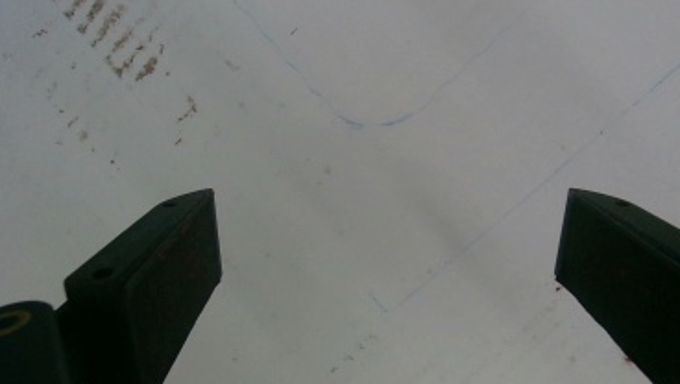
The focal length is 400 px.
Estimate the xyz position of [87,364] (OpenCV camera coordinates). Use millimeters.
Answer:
(-40, 28, 65)

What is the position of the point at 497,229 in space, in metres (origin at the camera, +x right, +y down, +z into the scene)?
(0.082, 0.020, 0.206)

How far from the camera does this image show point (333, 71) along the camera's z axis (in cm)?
21.2

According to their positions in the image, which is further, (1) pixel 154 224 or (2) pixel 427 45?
(2) pixel 427 45

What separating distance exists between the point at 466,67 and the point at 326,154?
0.09 metres

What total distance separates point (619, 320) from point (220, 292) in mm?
198

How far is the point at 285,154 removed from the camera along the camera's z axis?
8.60 inches

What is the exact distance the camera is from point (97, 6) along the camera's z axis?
22.5cm

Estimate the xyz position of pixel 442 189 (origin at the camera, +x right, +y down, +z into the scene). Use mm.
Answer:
(54, -2, 208)

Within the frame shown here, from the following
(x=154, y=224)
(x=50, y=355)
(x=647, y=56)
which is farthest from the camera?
(x=647, y=56)

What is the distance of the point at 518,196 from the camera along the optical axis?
203mm

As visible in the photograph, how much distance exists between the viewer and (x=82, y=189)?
0.772ft

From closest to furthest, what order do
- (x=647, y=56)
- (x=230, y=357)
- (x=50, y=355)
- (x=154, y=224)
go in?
(x=50, y=355)
(x=154, y=224)
(x=647, y=56)
(x=230, y=357)

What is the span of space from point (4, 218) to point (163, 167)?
10.5 cm

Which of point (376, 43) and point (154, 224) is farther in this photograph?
point (376, 43)

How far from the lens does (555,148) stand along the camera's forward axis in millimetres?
199

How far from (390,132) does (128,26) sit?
15.7cm

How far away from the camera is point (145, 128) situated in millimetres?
227

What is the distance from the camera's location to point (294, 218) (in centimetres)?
22.0

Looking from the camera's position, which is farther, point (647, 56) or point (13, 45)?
point (13, 45)

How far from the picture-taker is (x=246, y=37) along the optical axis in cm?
21.7

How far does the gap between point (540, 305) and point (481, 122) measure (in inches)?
3.92

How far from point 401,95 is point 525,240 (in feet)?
0.33
